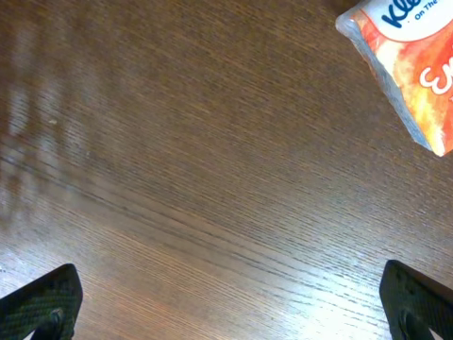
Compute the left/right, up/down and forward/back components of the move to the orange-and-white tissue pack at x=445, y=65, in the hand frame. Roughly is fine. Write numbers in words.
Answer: Right: eight centimetres, up: six centimetres, forward: five centimetres
